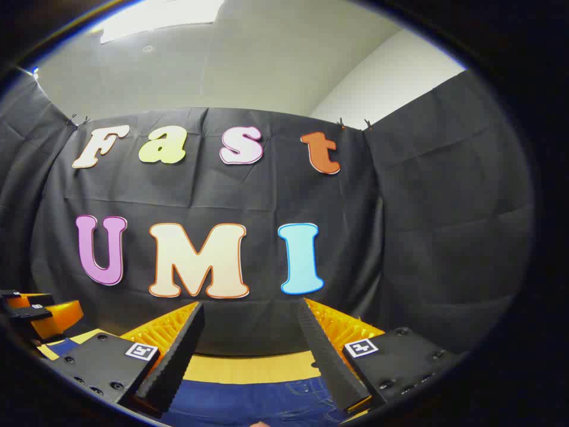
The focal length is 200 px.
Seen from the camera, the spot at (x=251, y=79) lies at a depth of 128.6 centimeters.
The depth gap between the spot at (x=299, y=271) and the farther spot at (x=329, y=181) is 13.8 centimeters.
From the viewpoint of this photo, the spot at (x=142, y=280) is 44.7 centimeters away.
